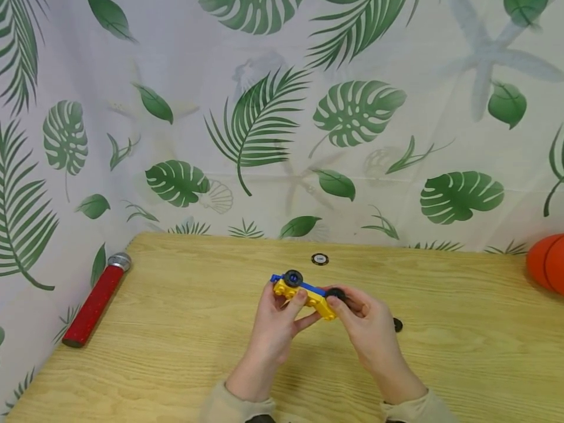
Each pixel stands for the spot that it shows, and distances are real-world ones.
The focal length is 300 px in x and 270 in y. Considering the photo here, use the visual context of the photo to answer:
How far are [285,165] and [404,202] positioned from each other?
26.5 centimetres

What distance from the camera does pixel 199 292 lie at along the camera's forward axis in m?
0.63

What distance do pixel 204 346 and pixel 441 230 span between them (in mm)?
567

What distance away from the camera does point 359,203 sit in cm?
69.1

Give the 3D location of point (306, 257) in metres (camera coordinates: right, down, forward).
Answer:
(0.056, 0.119, 0.719)

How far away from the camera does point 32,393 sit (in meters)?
0.46

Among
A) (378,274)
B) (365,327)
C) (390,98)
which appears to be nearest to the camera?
(365,327)

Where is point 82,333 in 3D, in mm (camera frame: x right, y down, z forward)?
(-363, 246, 520)

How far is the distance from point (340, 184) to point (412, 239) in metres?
0.23

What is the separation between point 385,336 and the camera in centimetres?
38.5

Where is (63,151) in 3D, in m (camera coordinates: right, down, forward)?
(-0.364, -0.112, 0.472)

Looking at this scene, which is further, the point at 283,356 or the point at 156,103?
the point at 156,103

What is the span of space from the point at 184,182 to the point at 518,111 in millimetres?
619

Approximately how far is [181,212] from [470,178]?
24.60 inches

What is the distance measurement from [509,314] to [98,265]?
80.8 centimetres

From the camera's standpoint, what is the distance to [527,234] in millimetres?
691

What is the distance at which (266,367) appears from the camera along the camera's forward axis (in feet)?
1.23

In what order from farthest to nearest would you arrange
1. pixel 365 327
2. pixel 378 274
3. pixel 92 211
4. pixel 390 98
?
pixel 378 274, pixel 92 211, pixel 390 98, pixel 365 327

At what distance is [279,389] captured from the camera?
0.48 meters

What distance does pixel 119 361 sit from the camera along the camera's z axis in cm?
50.5

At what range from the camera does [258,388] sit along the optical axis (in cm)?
36.8

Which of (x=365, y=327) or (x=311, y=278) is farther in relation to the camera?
(x=311, y=278)
